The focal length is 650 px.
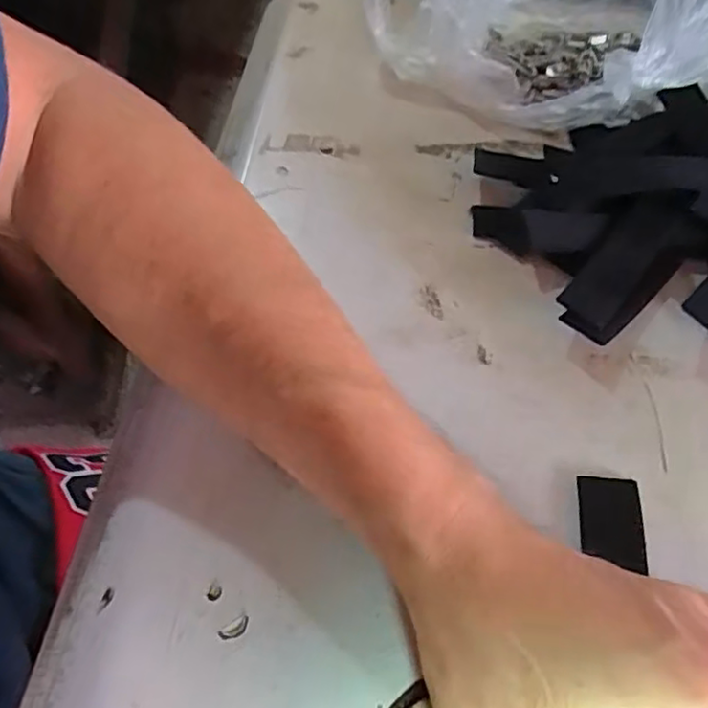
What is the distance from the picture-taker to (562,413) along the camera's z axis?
276 mm

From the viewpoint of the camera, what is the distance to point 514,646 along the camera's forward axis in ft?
0.55

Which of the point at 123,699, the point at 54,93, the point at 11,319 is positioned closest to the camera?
the point at 123,699

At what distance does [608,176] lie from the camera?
33.2cm

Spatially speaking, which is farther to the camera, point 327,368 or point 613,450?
point 613,450

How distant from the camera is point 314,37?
481mm

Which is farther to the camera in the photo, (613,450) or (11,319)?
(11,319)

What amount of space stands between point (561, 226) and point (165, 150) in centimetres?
18.9

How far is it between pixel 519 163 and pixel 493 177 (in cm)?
2.0

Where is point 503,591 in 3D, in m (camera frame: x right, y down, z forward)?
(0.042, 0.066, 0.175)

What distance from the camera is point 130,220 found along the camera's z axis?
241 millimetres

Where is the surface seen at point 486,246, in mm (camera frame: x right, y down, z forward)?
(69, -56, 334)

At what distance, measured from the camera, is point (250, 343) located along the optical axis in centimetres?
22.0

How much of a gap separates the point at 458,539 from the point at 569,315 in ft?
0.48

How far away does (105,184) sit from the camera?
24.4 centimetres

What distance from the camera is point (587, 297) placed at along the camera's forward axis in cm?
29.2

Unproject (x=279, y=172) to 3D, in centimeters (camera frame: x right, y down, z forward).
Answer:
(-4.0, -10.0, 37.0)

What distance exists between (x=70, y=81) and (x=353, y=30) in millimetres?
250

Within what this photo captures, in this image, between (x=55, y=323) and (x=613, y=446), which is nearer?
(x=613, y=446)

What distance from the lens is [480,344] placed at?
297 millimetres

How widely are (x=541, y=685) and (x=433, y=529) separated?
4.9 cm

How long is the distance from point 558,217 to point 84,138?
0.22 meters

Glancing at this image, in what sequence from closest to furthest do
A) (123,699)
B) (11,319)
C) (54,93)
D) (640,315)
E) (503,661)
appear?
(503,661)
(123,699)
(54,93)
(640,315)
(11,319)
